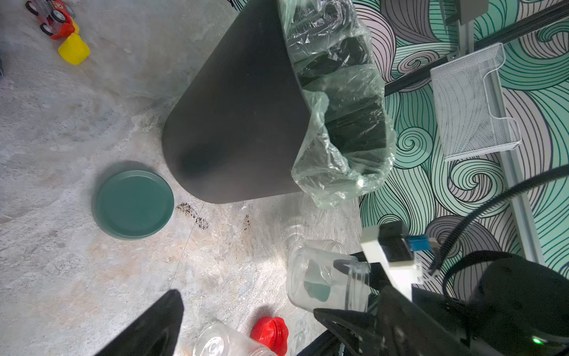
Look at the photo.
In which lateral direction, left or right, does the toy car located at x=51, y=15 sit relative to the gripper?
left
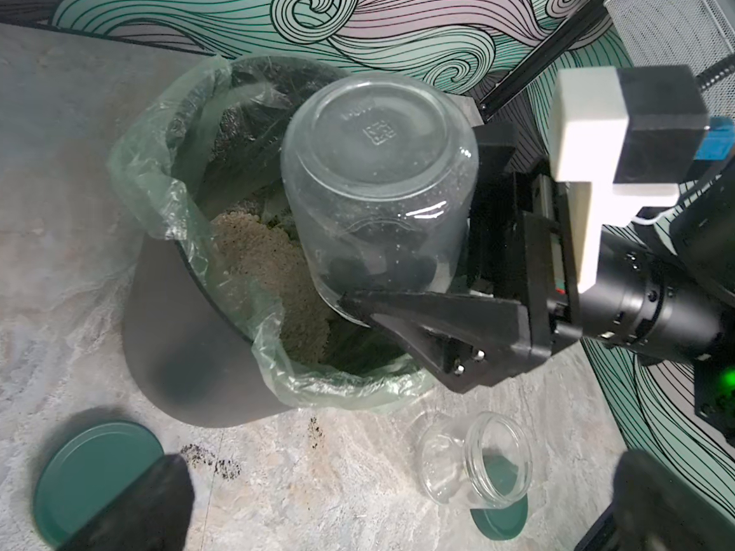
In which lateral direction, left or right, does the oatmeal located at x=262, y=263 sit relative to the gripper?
left
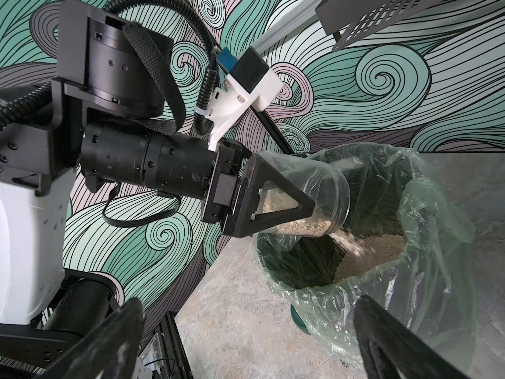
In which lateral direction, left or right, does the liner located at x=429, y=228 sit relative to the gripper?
right
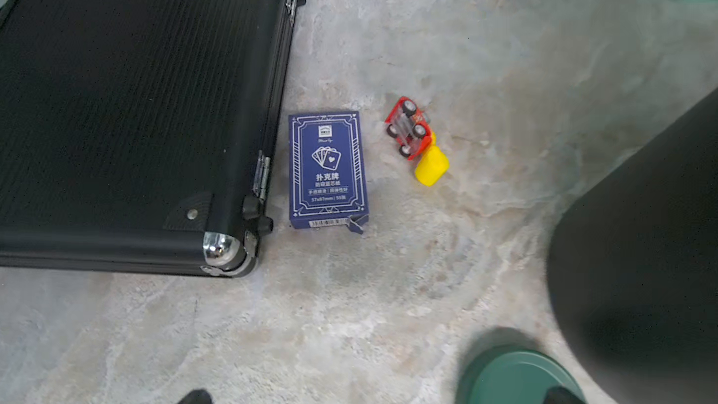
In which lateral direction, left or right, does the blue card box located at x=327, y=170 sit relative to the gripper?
left
